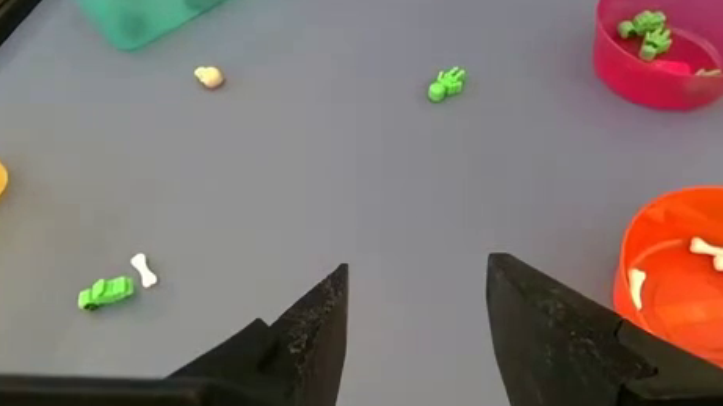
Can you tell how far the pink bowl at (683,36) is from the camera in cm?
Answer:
40.6 cm.
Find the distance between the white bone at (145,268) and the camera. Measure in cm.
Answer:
33.2 cm.
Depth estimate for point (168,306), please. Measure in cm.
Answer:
32.1 cm.
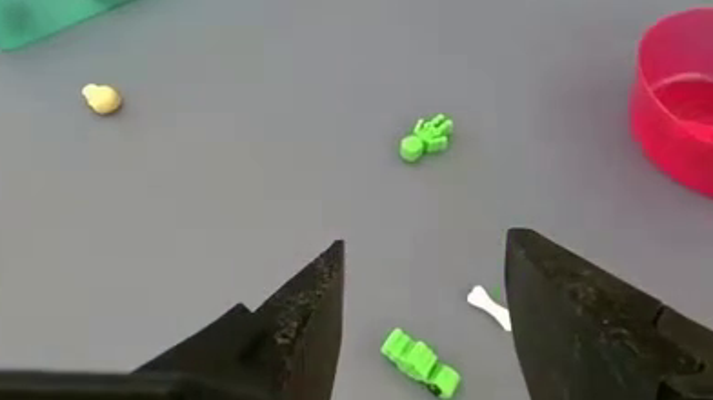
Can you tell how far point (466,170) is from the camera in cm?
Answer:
32.3 cm.
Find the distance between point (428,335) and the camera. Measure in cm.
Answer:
27.1 cm.
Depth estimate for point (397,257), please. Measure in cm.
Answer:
29.4 cm.
